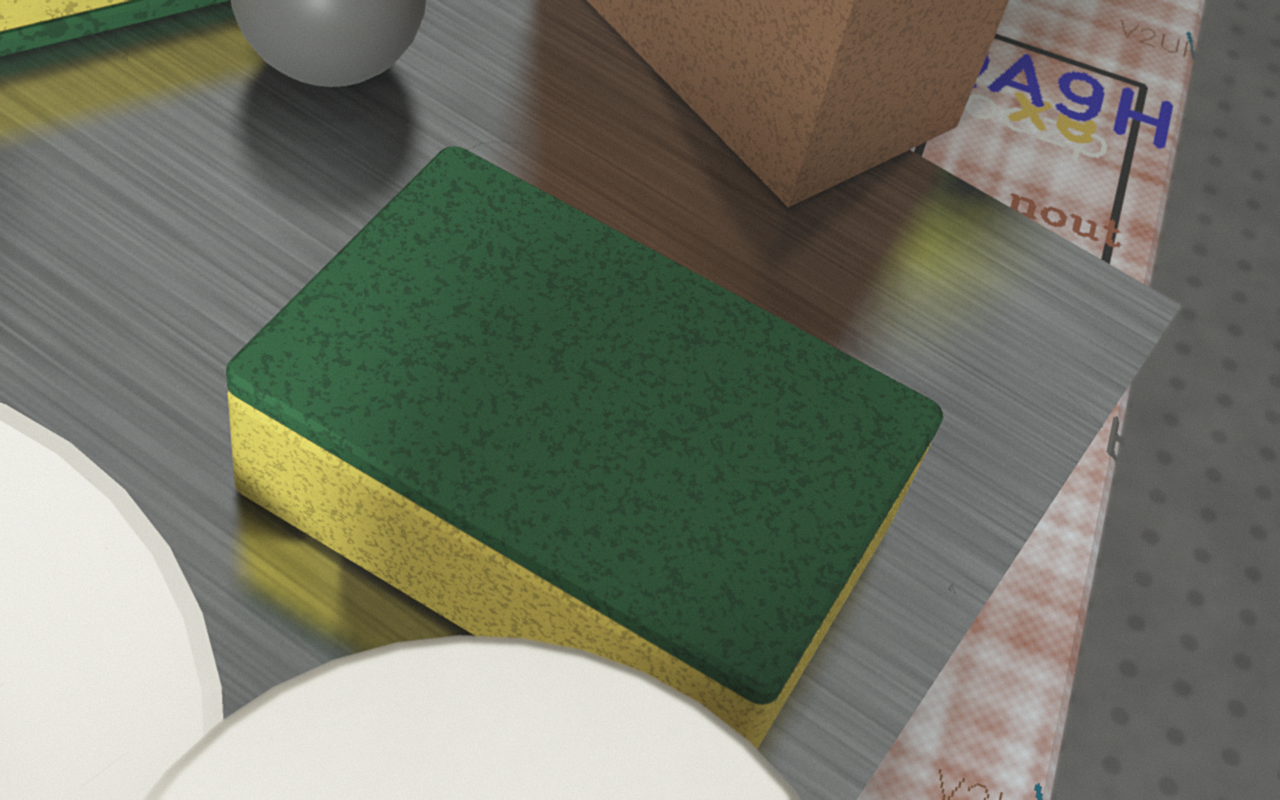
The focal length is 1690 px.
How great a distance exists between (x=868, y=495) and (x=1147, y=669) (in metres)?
1.070

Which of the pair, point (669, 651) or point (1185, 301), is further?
point (1185, 301)

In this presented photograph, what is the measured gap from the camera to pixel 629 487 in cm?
28.5

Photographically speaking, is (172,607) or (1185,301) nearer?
(172,607)

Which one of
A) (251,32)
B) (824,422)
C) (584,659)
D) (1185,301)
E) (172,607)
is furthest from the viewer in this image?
(1185,301)

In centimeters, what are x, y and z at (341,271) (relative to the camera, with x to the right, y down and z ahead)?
(-5.4, -2.3, 30.4)

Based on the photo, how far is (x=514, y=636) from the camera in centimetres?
29.7

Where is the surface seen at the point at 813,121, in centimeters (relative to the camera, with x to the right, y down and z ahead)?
(3.7, -5.9, 36.1)

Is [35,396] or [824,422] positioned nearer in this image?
[824,422]

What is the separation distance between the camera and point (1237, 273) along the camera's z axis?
5.110ft

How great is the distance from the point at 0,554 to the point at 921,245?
20.6 cm

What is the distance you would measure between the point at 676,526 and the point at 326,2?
0.144 meters

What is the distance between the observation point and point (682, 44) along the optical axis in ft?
1.275

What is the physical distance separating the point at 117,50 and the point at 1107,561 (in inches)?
43.16

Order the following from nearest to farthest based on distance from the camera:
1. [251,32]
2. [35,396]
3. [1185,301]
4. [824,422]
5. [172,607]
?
[172,607] < [824,422] < [35,396] < [251,32] < [1185,301]

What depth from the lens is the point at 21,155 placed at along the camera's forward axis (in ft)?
1.176

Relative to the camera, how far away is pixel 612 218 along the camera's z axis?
1.223ft

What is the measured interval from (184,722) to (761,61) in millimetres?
190

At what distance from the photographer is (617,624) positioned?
0.277m

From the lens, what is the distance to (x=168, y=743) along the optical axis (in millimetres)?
261

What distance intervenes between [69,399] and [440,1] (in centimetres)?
14.1

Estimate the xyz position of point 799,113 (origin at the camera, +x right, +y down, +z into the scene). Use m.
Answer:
(0.034, -0.062, 0.364)

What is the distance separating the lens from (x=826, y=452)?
0.296 meters
